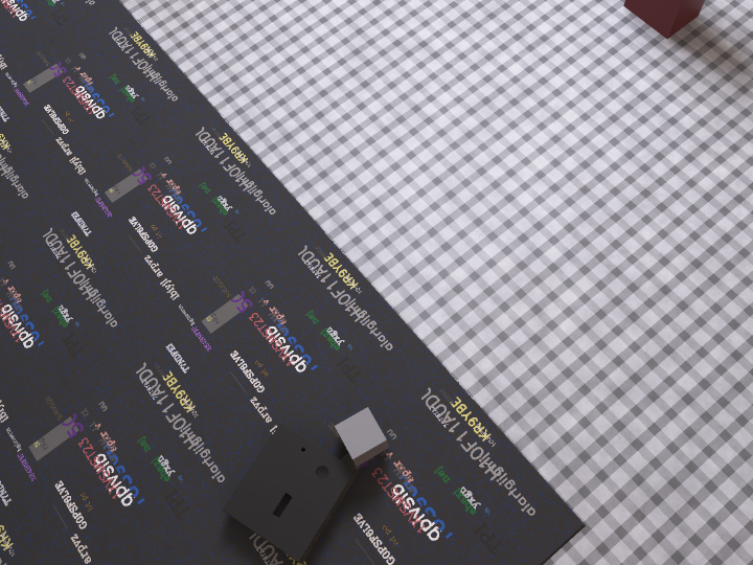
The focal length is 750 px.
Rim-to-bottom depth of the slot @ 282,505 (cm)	0.8
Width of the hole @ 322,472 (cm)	1.2
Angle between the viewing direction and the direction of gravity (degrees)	24
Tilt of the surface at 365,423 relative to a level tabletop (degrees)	0
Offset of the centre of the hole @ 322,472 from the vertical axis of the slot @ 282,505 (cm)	4.6
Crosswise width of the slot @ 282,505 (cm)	0.8
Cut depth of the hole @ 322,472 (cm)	0.3
